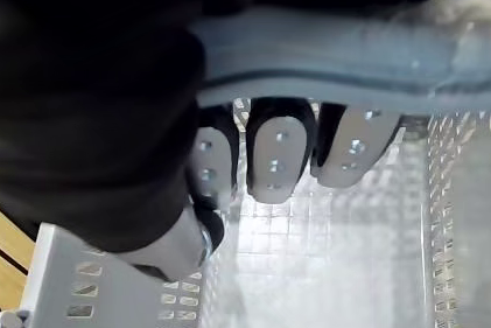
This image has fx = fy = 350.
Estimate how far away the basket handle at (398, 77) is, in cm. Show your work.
True size ~ 1.7 cm
Opposite edges: (393, 15), (401, 112)
Size in pixels = sqrt((401 - 393)**2 + (112 - 15)**2) = 97 px
Depth = focal length * true size / size in pixels = 350 * 1.7 / 97 = 6.1 cm
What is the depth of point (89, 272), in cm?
22.8
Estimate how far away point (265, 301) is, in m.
0.337
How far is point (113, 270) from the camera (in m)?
0.246
